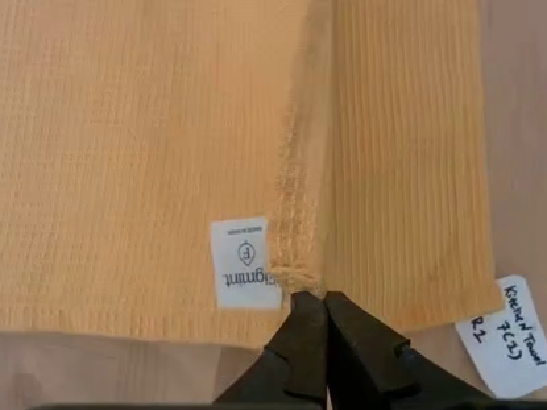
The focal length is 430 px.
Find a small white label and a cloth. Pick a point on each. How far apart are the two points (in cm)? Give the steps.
Small white label: pixel (502, 336), depth: about 19.3 cm
Cloth: pixel (153, 117), depth: about 20.7 cm
Gap in the image plane: about 19.3 cm
Depth gap = 20.7 - 19.3 = 1.4 cm
Straight-line distance = sqrt(gap in the image plane^2 + depth gap^2) = sqrt(19.3^2 + 1.4^2) = 19.4 cm
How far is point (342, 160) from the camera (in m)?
0.201
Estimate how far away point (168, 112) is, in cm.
20.7
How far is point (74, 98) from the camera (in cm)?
21.0
